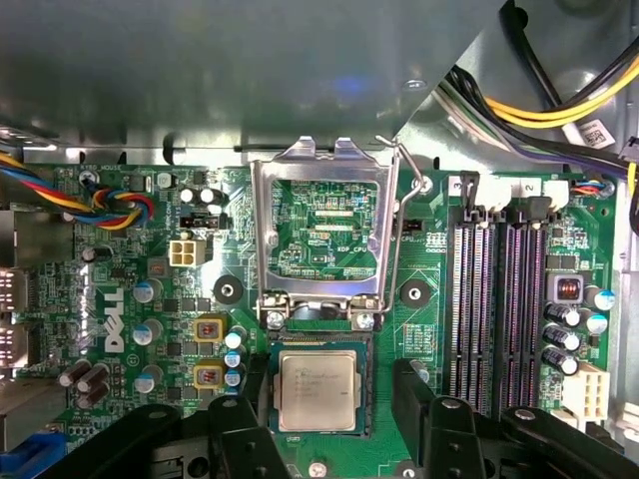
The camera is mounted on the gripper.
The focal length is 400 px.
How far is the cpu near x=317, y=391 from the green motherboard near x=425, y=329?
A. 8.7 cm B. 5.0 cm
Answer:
B
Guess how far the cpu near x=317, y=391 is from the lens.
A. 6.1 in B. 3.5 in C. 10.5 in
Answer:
A
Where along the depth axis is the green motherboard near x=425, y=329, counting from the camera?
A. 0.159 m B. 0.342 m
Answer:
A
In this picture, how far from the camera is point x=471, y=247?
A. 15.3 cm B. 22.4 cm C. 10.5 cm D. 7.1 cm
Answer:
A
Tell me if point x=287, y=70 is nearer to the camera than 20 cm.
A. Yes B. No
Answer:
A
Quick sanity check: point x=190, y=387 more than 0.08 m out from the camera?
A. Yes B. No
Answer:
A
